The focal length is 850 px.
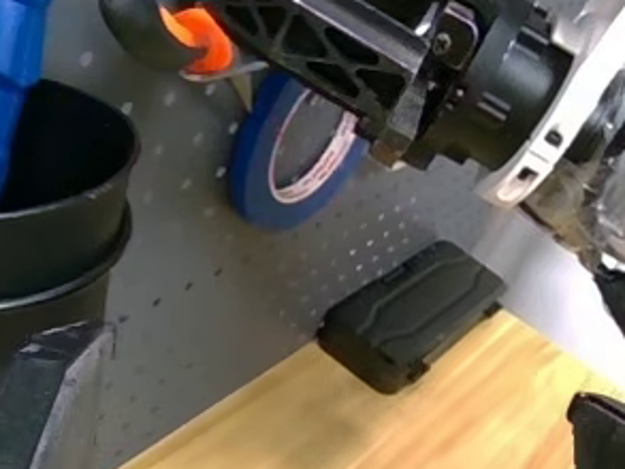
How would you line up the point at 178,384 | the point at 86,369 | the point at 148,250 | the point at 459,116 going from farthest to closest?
the point at 178,384
the point at 148,250
the point at 459,116
the point at 86,369

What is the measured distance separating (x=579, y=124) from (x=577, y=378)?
1.631 feet

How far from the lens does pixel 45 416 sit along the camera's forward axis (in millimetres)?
88

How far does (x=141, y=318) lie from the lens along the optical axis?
0.43 m

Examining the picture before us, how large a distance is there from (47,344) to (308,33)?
0.599 feet

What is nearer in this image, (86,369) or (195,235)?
(86,369)

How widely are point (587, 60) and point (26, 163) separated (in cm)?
17.9

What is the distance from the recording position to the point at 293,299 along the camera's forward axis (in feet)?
1.92

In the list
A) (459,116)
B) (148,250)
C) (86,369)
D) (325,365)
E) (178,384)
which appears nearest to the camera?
(86,369)

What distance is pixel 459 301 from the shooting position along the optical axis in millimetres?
714

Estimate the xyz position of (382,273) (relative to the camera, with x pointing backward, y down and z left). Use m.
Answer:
(-0.711, 0.034, -0.057)

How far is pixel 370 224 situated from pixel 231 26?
0.34 metres

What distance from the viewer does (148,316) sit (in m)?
0.44

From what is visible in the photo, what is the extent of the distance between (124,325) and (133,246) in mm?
50

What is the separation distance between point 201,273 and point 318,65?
20.7cm

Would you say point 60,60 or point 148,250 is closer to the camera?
point 60,60

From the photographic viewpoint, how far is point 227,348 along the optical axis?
54.0cm

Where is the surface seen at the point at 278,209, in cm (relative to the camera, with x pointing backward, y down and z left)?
(-45.6, -1.2, 1.9)

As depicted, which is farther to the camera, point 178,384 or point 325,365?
point 325,365

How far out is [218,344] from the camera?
524 millimetres

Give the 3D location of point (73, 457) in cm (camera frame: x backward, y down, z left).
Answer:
(-9.9, 2.7, 2.9)

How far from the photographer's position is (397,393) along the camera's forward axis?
0.65 meters

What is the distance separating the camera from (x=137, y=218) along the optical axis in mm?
385
